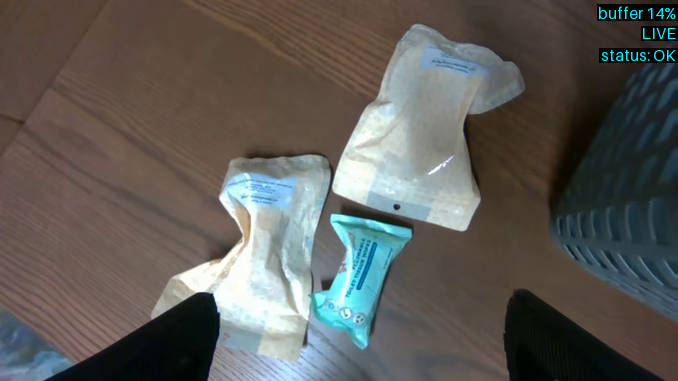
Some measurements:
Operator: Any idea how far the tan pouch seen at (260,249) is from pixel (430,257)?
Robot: 18.4 centimeters
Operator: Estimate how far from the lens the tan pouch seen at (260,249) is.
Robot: 35.1 centimeters
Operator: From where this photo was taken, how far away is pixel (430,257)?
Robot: 37.9 centimeters
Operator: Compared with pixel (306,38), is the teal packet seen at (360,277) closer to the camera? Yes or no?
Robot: yes
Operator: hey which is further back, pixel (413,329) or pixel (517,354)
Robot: pixel (413,329)
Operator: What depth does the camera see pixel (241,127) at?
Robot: 42.2 centimeters
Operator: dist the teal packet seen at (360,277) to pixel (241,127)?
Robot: 23.2 centimeters
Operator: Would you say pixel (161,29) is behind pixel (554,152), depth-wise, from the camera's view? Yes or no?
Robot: yes
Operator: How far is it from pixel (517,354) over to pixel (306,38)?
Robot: 42.0 centimeters
